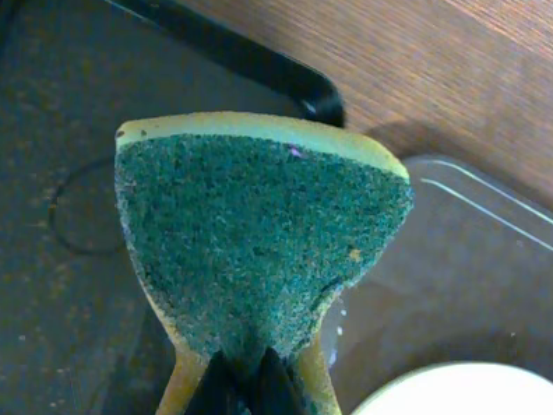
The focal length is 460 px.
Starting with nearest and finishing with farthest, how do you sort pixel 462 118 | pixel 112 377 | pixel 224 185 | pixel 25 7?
pixel 224 185
pixel 25 7
pixel 112 377
pixel 462 118

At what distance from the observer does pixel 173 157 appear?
82mm

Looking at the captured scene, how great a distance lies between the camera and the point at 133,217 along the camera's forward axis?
8.5 cm

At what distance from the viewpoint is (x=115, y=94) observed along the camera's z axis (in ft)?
0.780

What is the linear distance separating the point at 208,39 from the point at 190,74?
2.3 cm

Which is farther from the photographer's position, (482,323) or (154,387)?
(482,323)

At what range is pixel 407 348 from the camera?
28.7cm

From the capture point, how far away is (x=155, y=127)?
86mm

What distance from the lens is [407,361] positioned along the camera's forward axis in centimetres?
28.8

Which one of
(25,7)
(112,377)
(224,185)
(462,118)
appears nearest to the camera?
(224,185)

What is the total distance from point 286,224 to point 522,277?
26.5 centimetres

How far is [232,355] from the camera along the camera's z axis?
0.087 meters

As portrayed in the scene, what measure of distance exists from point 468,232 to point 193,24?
0.200m

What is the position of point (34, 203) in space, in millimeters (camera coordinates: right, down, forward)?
(-130, -2, 236)

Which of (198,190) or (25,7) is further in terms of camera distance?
(25,7)

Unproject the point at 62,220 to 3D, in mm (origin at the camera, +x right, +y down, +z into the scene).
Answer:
(-117, 7, 240)

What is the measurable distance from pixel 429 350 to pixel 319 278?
0.764 feet

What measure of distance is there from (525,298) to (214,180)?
28.2 centimetres

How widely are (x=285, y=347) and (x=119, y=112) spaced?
190 millimetres

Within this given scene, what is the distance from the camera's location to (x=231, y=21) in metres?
0.246

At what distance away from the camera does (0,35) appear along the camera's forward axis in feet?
0.735

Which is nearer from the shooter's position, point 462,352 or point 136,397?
point 136,397

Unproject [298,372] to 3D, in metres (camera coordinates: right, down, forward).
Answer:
(0.004, 0.032, 0.089)
